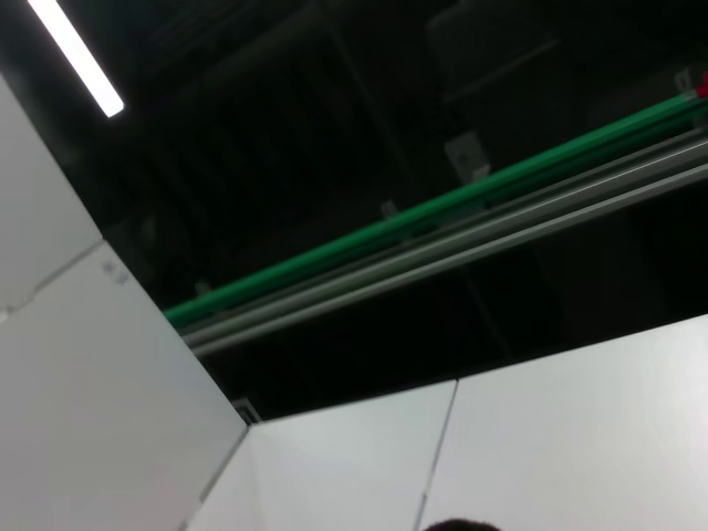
Q1. Has the green rail at (443, 211) got more than 1 metre of space between it and the camera?
a: Yes
b: No
A1. a

Q2. Which of these is closer to the viewer: the spot at pixel (128, 294) or the spot at pixel (121, 21)?
a: the spot at pixel (128, 294)
b: the spot at pixel (121, 21)
A2. a

Q3. What's nearer the camera in this picture, the spot at pixel (85, 345) or the spot at pixel (297, 349)?
a: the spot at pixel (297, 349)
b: the spot at pixel (85, 345)
A3. b

